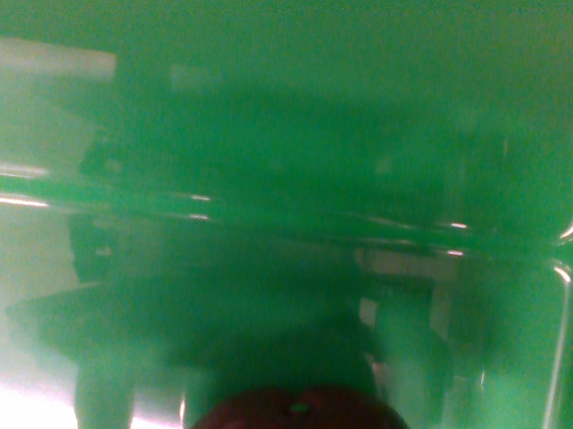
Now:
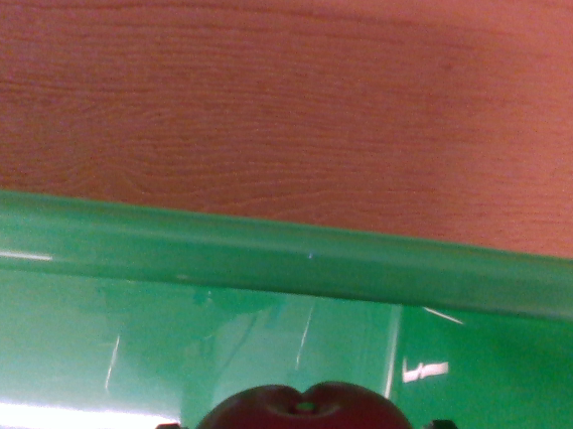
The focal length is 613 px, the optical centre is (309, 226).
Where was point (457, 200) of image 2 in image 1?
out of view
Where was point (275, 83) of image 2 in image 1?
out of view
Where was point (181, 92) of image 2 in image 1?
out of view
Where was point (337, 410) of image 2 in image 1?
moved
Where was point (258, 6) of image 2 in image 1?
out of view
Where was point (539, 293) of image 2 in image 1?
out of view
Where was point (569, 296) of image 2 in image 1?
out of view
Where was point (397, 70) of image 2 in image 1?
out of view
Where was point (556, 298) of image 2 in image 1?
out of view
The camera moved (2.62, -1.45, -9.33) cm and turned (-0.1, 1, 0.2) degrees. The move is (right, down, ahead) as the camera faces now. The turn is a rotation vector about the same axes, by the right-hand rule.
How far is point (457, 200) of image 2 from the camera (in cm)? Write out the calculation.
Match in image 1: out of view, so can't triangulate
Estimated depth ≈ 25.3 cm
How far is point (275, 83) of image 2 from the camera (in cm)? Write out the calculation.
Match in image 1: out of view, so can't triangulate
Estimated depth ≈ 23.3 cm
